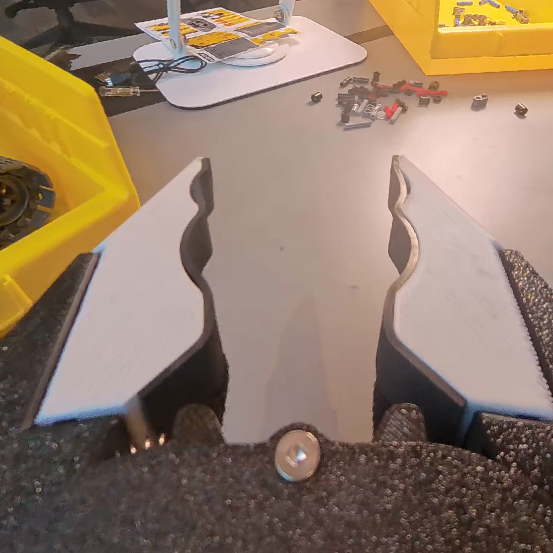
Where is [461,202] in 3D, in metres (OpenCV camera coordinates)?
(0.127, -0.051, 0.260)

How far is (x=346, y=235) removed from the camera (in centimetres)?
24.9

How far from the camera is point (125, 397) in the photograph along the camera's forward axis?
69 millimetres

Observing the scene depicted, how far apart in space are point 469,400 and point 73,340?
68mm

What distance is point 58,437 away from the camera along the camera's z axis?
6.6 centimetres

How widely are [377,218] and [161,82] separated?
0.261 meters

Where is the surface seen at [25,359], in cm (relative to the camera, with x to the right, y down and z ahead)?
(-4.2, 1.3, 7.5)

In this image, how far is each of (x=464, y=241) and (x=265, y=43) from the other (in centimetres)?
40.4

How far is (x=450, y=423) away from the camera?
7.0 cm

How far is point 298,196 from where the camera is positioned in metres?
0.272

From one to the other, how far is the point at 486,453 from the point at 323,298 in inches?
6.29

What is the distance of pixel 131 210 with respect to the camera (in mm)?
208

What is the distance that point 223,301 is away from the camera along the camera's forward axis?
22.6 centimetres

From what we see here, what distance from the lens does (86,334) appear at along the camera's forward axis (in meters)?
0.078

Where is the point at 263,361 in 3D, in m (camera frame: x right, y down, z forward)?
(-0.005, 0.038, 0.204)

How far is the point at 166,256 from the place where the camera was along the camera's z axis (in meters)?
0.092
